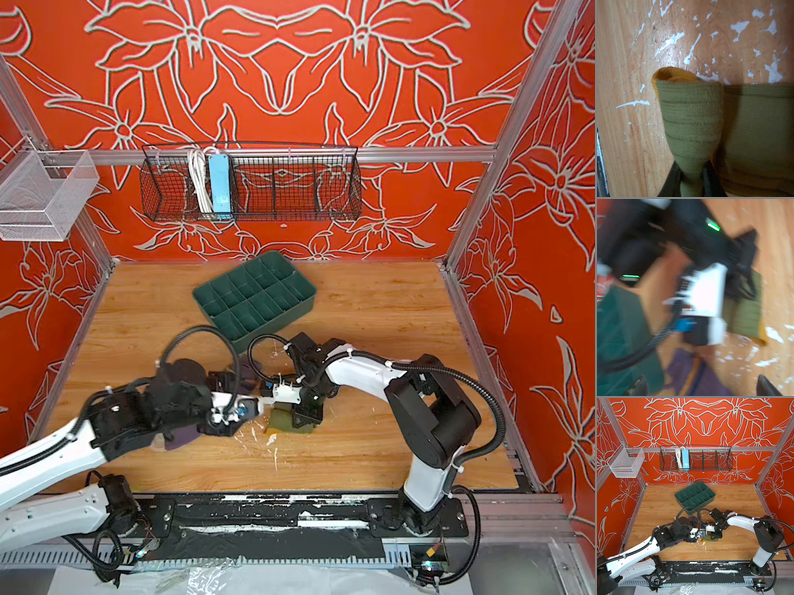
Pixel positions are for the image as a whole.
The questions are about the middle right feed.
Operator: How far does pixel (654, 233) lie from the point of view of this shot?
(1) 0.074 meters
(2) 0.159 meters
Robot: (2)
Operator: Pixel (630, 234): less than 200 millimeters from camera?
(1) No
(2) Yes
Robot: (2)
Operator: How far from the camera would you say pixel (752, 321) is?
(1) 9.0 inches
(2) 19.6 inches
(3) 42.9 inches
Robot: (1)
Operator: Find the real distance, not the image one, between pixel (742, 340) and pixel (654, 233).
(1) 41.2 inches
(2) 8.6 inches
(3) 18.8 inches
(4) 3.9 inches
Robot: (2)
